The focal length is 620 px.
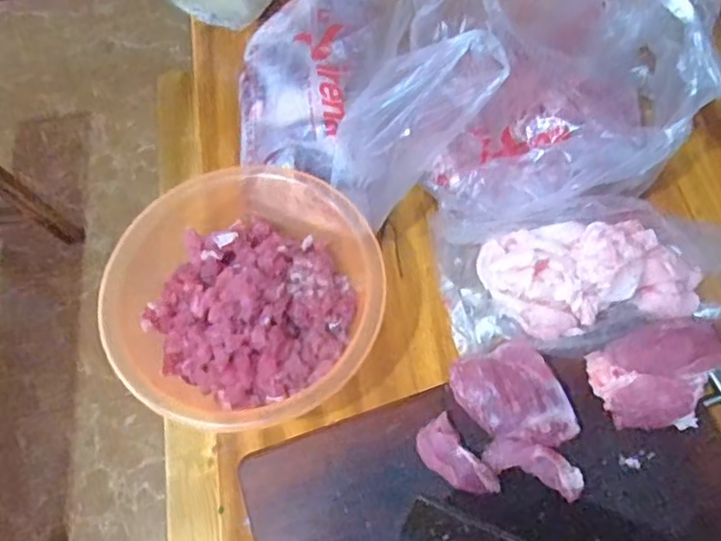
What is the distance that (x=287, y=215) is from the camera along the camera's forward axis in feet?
2.023

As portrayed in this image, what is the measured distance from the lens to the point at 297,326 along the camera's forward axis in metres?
0.549

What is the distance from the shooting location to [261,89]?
2.172 ft

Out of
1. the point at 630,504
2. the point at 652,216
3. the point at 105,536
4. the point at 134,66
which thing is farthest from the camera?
the point at 134,66

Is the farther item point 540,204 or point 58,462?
point 58,462

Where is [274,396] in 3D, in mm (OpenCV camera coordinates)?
(-75, 110, 542)

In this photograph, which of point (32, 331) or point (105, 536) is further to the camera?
point (32, 331)

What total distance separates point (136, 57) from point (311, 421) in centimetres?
138.5

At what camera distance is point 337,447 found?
52.7cm

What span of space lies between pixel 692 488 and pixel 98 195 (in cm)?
131.6

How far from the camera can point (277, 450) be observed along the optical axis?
52.2cm

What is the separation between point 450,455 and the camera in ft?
1.675

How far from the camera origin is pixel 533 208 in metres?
0.581

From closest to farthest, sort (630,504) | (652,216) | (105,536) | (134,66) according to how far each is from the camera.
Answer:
(630,504) → (652,216) → (105,536) → (134,66)

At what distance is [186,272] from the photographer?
595mm

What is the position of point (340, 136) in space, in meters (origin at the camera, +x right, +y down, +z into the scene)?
(-0.018, -0.122, 0.564)

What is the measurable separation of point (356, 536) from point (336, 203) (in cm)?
28.4

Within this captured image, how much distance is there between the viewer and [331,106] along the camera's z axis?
605 mm

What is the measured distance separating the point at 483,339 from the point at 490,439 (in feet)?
0.305

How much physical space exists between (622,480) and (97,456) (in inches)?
40.38

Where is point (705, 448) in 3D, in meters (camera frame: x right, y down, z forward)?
(0.298, 0.153, 0.535)

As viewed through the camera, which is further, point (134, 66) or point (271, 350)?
point (134, 66)

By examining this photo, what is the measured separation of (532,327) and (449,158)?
182mm
